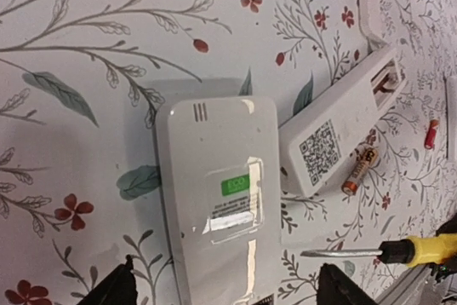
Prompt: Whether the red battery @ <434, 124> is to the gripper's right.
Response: yes

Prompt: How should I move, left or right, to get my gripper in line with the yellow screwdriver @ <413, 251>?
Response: For the yellow screwdriver @ <413, 251>, it's right.

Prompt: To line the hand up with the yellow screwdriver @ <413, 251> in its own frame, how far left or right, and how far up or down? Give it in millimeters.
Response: You'd move 103 millimeters to the right and 27 millimeters down.

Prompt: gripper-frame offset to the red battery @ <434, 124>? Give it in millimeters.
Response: The fingertips will meet the red battery @ <434, 124> after a gripper-frame move of 258 millimeters to the right, 32 millimeters down and 213 millimeters forward.

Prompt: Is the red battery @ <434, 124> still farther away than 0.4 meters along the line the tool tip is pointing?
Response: no

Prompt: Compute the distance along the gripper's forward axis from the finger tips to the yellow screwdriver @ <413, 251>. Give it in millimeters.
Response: 26 millimeters.

